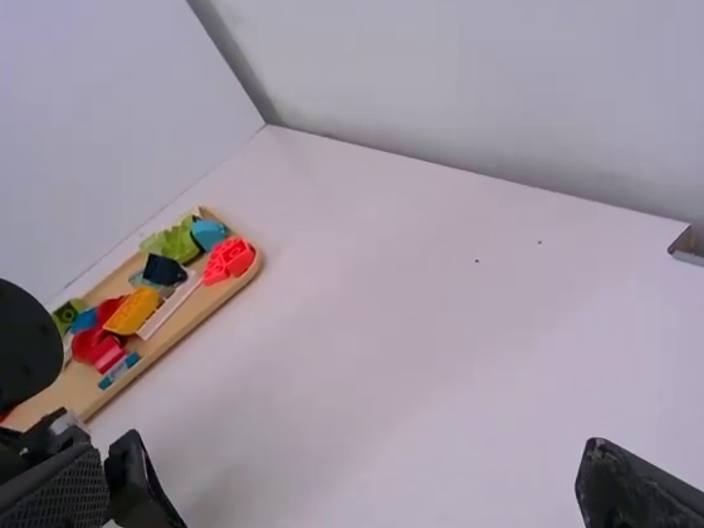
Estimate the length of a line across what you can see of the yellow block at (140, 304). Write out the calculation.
Physical size ≈ 6.3 cm
Endpoints: (115, 333), (154, 289)
Apparent size = √((154 − 115)² + (333 − 289)²) = 59 px
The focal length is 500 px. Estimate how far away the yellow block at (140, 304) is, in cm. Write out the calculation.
Depth = focal length × physical size ÷ apparent size = 500 × 6.3 ÷ 59 = 53.4 cm
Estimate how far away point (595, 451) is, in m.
0.088
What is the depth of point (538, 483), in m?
0.255
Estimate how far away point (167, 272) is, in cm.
56.7
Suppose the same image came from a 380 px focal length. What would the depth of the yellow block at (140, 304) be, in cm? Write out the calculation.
Depth = focal length × physical size ÷ apparent size = 380 × 6.3 ÷ 59 = 40.6 cm
